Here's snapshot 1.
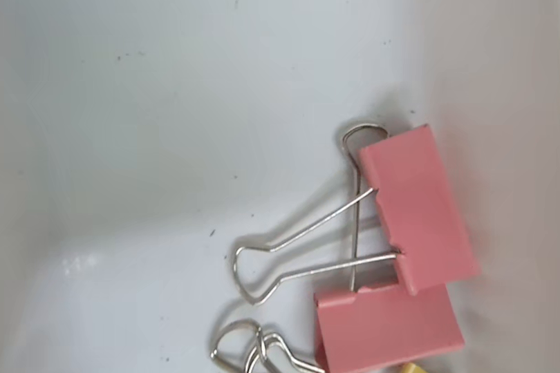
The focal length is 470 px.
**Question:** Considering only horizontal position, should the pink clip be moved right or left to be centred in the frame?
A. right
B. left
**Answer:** B.

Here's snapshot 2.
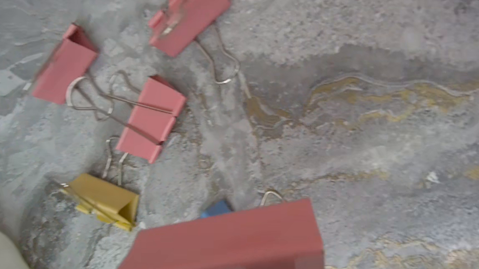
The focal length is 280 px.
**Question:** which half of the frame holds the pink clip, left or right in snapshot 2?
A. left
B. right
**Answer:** A.

